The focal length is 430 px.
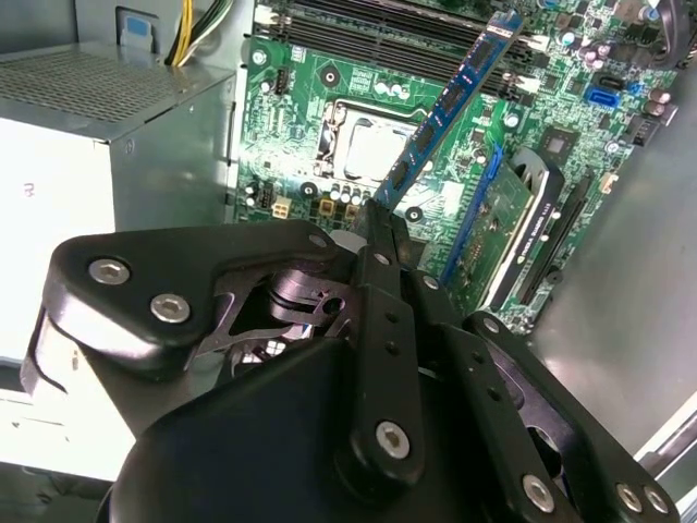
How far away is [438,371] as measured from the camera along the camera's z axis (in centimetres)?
9.5

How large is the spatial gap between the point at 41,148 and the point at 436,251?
0.242 metres

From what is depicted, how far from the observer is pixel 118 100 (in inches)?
6.97

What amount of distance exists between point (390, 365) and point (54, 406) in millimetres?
61

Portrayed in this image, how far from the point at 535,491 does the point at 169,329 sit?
2.45 inches

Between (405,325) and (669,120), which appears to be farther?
(669,120)

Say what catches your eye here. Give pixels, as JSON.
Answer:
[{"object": "ram", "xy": [450, 98]}]

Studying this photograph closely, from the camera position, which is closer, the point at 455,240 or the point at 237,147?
the point at 237,147

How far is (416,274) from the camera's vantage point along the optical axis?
128 mm

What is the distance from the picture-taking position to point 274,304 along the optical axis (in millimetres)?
115

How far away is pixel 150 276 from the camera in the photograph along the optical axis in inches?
3.03

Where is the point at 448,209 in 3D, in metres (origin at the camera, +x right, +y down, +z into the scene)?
(0.070, -0.034, 0.297)

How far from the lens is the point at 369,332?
85 mm

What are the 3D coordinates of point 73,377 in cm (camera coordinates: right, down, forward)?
(-4.6, 2.0, 7.1)

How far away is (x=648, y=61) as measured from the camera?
0.207 m

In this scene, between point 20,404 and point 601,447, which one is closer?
point 601,447

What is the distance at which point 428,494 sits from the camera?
0.066 m

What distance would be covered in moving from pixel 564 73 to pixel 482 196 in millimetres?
83
